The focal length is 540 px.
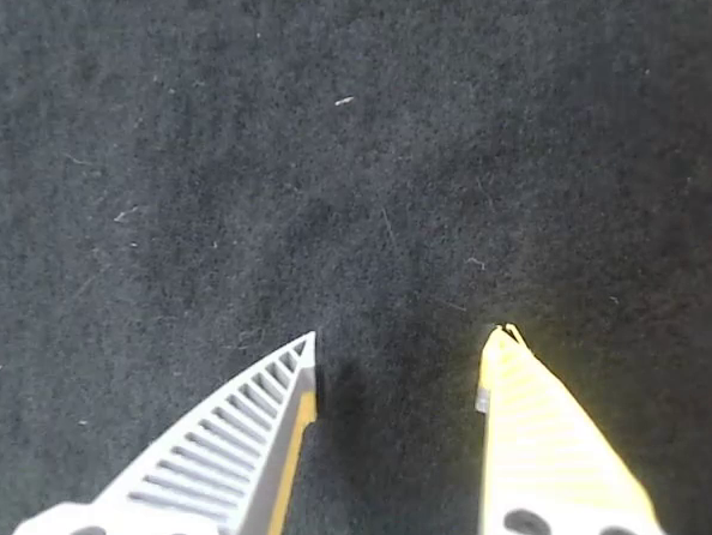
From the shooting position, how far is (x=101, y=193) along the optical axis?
141 millimetres

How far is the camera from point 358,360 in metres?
0.14

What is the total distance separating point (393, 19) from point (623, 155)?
0.07 meters

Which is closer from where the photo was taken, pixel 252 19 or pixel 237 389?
pixel 237 389

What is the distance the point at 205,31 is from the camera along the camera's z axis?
0.462 ft

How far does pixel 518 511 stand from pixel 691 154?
101 millimetres

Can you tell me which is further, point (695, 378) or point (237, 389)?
point (695, 378)

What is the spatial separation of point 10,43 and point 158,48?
41mm

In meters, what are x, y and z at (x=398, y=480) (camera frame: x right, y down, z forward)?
(0.010, 0.052, 0.134)

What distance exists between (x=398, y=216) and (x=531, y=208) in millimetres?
32

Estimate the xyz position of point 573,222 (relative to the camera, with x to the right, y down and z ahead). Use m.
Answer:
(0.053, -0.011, 0.133)

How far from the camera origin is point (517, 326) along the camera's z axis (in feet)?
0.44

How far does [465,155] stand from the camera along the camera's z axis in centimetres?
13.5

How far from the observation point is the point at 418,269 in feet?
0.44

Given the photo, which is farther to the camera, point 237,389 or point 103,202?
point 103,202

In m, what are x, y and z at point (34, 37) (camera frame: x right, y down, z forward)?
(-0.085, -0.061, 0.144)

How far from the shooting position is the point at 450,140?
136 millimetres

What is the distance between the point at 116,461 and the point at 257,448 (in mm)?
68

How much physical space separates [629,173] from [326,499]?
0.356ft

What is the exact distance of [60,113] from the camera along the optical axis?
0.14 m

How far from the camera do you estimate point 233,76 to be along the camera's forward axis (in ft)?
0.46
